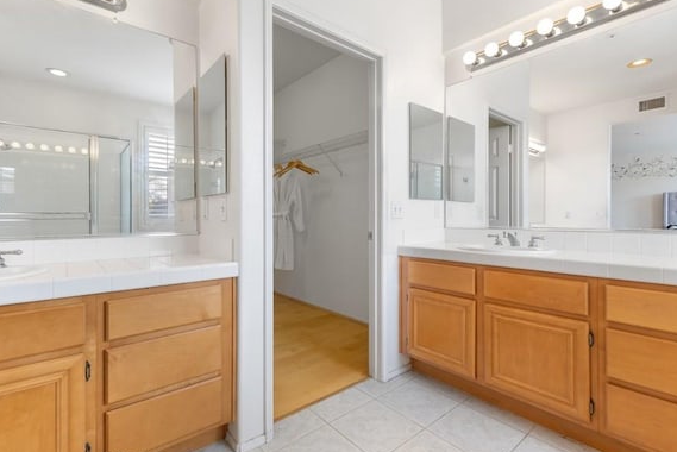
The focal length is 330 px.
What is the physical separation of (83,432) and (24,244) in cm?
85

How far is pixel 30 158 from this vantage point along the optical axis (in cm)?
151

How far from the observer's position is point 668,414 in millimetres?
1264

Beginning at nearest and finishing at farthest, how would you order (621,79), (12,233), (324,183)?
(12,233) < (621,79) < (324,183)

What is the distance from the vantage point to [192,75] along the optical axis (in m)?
1.87

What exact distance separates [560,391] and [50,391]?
1999mm

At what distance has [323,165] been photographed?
3.53 metres

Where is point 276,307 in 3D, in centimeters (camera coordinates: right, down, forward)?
(-69, 91, 377)

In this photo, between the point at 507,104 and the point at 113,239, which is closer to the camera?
the point at 113,239

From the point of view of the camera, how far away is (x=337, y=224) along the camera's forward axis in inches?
135

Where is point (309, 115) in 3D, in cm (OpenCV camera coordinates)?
(-31, -121, 363)

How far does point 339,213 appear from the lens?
339 centimetres

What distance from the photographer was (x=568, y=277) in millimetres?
1493

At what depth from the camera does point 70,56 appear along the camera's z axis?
5.29 ft

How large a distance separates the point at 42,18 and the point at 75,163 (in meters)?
0.67

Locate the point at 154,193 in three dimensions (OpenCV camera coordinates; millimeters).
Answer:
(-1001, -179, 1817)

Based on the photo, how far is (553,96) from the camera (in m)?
2.05

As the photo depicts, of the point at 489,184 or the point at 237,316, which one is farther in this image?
the point at 489,184

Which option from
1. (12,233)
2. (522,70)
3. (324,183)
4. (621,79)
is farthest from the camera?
(324,183)

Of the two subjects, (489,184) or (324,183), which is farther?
(324,183)

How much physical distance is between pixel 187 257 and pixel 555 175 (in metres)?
2.19

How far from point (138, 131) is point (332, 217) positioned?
2021mm

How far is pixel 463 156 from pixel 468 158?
1.5 inches
